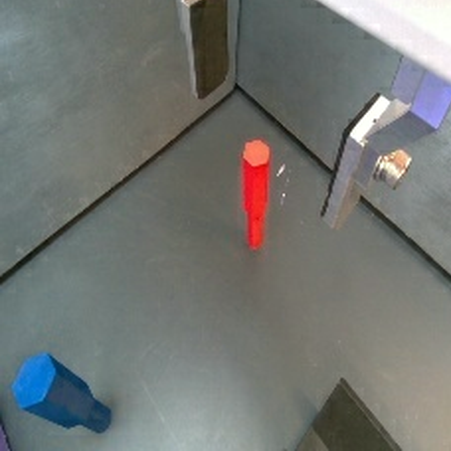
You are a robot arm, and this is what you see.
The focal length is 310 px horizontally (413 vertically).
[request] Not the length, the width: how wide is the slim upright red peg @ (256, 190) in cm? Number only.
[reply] 2.2
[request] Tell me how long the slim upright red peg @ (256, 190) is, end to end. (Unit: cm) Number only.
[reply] 10.1
